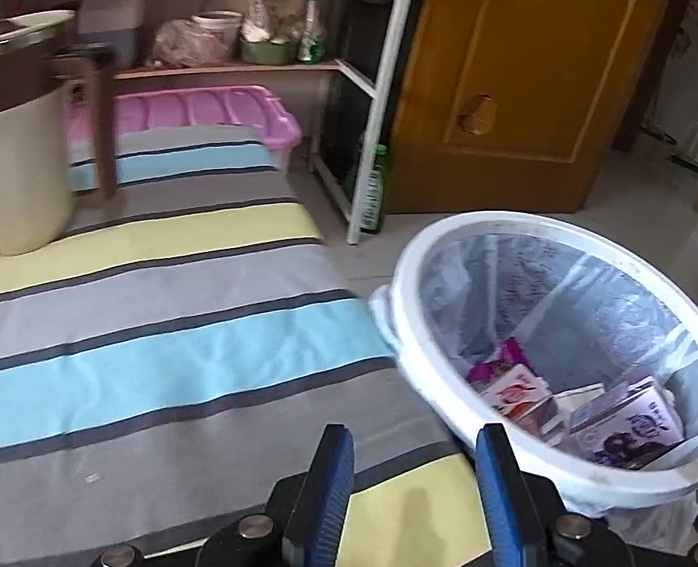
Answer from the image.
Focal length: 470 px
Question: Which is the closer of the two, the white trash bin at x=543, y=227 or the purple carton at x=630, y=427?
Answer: It looks like the purple carton is nearer.

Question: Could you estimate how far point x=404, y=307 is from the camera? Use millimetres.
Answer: I'd say 244 millimetres.

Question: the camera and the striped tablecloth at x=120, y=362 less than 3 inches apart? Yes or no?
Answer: No

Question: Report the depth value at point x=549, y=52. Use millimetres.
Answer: Its depth is about 1115 millimetres.

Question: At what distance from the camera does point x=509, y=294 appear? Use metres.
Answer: 0.384 metres, roughly.

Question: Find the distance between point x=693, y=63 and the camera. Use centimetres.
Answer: 235.5 centimetres.

